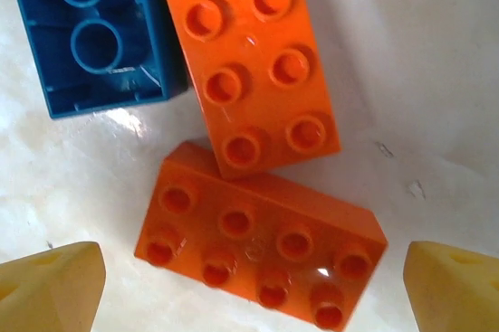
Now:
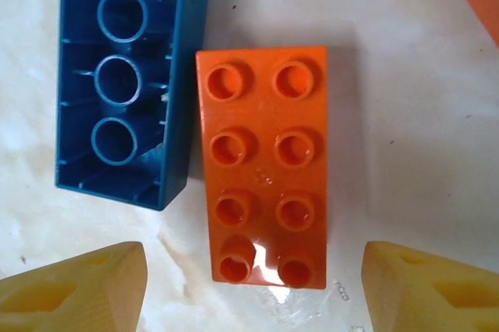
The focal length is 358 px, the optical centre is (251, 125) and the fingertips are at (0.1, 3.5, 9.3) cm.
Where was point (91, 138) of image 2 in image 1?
[71, 51]
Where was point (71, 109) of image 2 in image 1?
[42, 30]
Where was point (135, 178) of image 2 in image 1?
[132, 91]
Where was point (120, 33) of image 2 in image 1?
out of view
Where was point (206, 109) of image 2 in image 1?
out of view
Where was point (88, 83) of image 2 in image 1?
[52, 5]
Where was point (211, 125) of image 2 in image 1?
out of view
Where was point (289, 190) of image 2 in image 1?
[277, 48]
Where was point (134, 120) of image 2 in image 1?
[110, 17]
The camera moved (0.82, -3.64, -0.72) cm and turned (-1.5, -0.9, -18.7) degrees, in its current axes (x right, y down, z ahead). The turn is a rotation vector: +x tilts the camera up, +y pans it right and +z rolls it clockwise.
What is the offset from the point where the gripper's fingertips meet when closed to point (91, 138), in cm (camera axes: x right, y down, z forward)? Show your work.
Match in image 1: (71, 51)
Lens distortion: small
Without the rotation = (71, 51) rotated by (1.5, 0.9, 18.7) degrees = (111, -11)
Disparity in y = -11 - 138 = -149 px
Pixels from centre = -11 - 125 = -136 px
Depth = (focal length * move down - pixels from centre * move ahead) / disparity = (358 * (-3.64) - (-136) * (-0.72)) / (-149) = (-1303.12 - 97.92) / (-149) = -1401.04 / (-149) = 9.4 cm
Right of the camera = (x - centre x) * depth / focal length = (91 - 251) * 9.4 / 358 = -4.2 cm
Down from the camera = (y - centre y) * depth / focal length = (138 - 125) * 9.4 / 358 = 0.3 cm
Offset = (right, down, depth) - fingertips = (-4.2, 0.3, 9.4) - (0.1, 3.5, 9.3) = (-4.3, -3.2, 0.1) cm
Between the fingers? no
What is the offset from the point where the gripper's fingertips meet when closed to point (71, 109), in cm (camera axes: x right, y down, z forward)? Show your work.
Match in image 1: (42, 30)
Lens distortion: small
Without the rotation = (42, 30) rotated by (1.5, 0.9, 18.7) degrees = (90, -41)
Disparity in y = -41 - 109 = -150 px
Pixels from centre = -41 - 125 = -166 px
Depth = (focal length * move down - pixels from centre * move ahead) / disparity = (358 * (-3.64) - (-166) * (-0.72)) / (-150) = (-1303.12 - 119.52) / (-150) = -1422.64 / (-150) = 9.5 cm
Right of the camera = (x - centre x) * depth / focal length = (71 - 251) * 9.5 / 358 = -4.8 cm
Down from the camera = (y - centre y) * depth / focal length = (109 - 125) * 9.5 / 358 = -0.4 cm
Offset = (right, down, depth) - fingertips = (-4.8, -0.4, 9.5) - (0.1, 3.5, 9.3) = (-4.9, -3.9, 0.2) cm
Between the fingers? no
